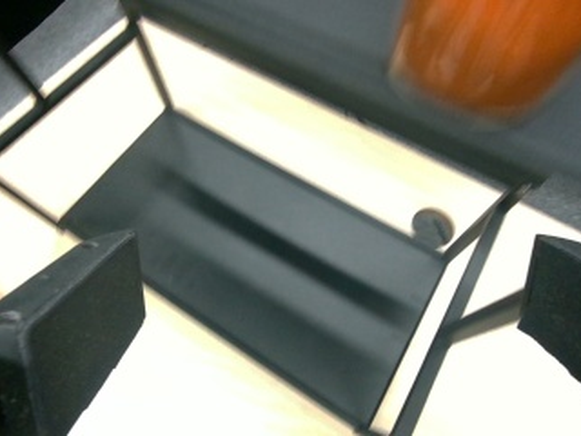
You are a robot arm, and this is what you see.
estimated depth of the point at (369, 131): 58.7 cm.
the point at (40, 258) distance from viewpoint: 49.8 cm.
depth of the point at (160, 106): 60.5 cm.
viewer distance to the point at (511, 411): 42.3 cm.
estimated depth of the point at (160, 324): 46.5 cm.
